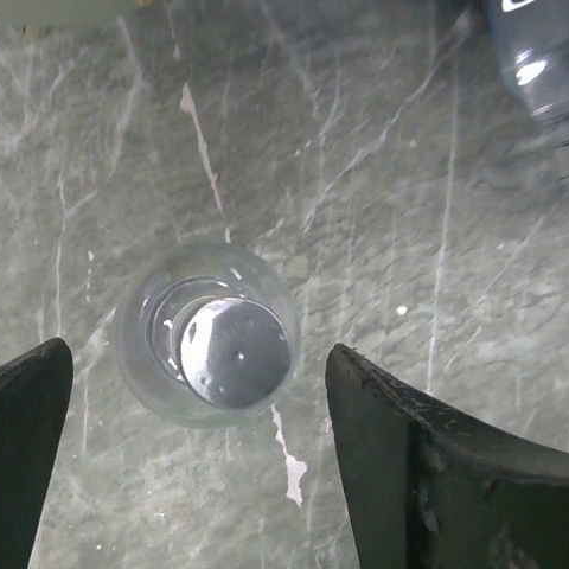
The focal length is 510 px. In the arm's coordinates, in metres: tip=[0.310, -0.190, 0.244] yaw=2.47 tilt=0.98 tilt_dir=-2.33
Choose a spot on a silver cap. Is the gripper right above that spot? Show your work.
Silver cap: at (232, 346)
Going straight down, the gripper lands at: (198, 347)
Gap right in the picture ≈ 0.009 m
Gap up in the picture ≈ 0.000 m
Picture right, in the arm's axes = (cos(yaw), sin(yaw)) = (cos(2.47), sin(2.47)) = (-0.783, 0.622)
Picture up, in the arm's axes = (-sin(yaw), cos(yaw)) = (-0.622, -0.783)
Move = gap right × picture right + gap up × picture up = 0.009 × (-0.783, 0.622) + 0.000 × (-0.622, -0.783) = (-0.007, 0.006) m
Goal = tip + move = (0.310, -0.190) + (-0.007, 0.006) = (0.303, -0.184) m
Length of the move = √((-0.007)² + 0.006²) = 0.009 m
Lined up (within 0.02 m)? 0.009 < 0.02, so yes
